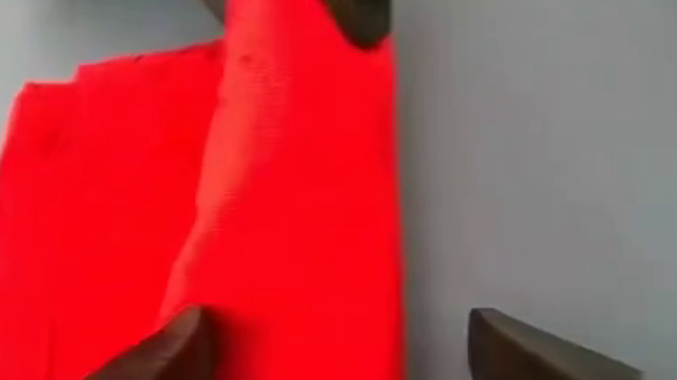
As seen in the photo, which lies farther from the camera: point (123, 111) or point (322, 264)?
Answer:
Point (123, 111)
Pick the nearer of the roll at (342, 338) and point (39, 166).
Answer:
The roll at (342, 338)
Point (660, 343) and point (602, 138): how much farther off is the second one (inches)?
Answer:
About 0.8 inches
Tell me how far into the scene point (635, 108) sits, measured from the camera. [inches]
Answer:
About 5.3 inches
